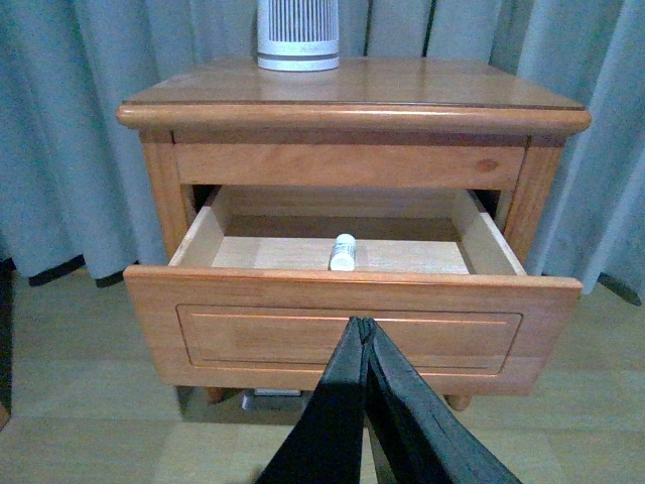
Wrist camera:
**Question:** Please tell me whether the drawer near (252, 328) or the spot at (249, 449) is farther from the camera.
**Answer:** the spot at (249, 449)

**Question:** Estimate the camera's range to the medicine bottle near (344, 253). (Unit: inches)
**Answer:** 20 inches

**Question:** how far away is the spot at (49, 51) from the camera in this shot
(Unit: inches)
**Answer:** 26 inches

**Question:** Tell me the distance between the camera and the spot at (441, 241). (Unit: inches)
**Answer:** 23 inches

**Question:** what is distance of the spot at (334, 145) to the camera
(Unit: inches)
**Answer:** 17 inches

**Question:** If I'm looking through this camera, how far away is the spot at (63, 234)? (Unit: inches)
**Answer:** 35 inches

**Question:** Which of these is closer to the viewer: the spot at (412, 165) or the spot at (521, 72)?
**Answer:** the spot at (412, 165)

